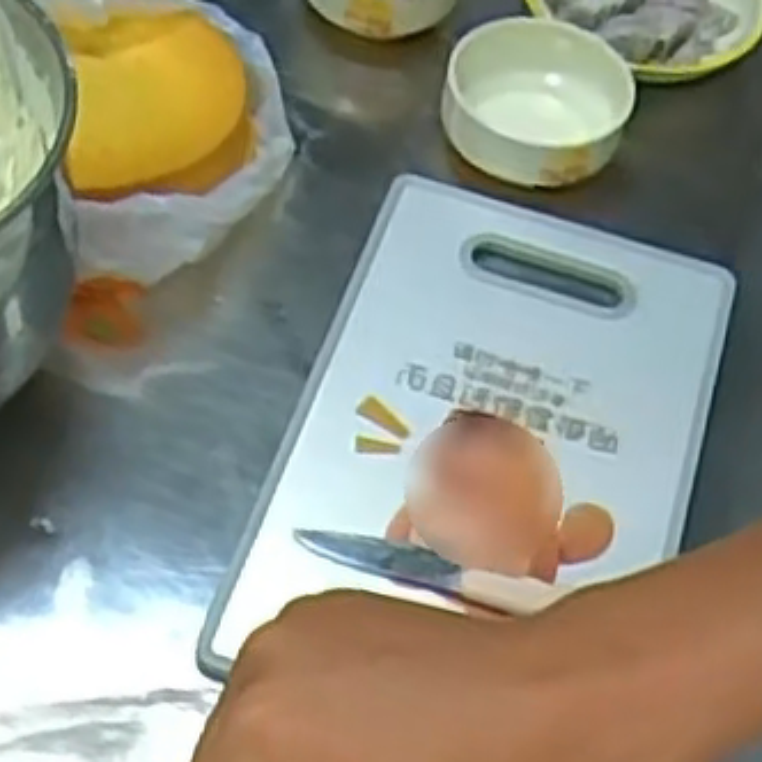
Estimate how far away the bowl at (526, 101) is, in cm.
89.3
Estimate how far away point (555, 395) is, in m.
0.776
